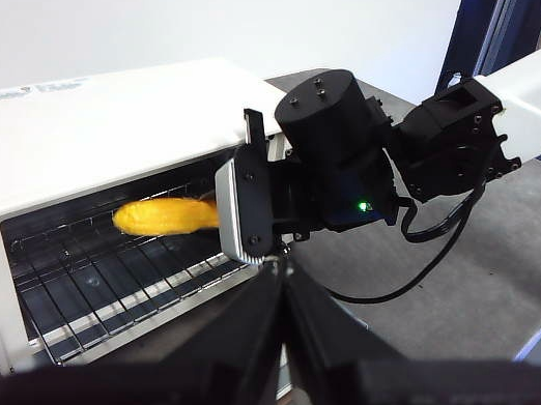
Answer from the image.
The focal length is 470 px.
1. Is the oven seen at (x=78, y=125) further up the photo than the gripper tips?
Yes.
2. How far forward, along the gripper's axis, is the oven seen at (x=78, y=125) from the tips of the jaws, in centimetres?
Looks like 30.4 cm.
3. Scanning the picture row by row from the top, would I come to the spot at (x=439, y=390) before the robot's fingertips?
No.
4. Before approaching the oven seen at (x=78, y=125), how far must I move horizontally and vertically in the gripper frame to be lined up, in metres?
Shift 0.183 m to the left and 0.034 m down.
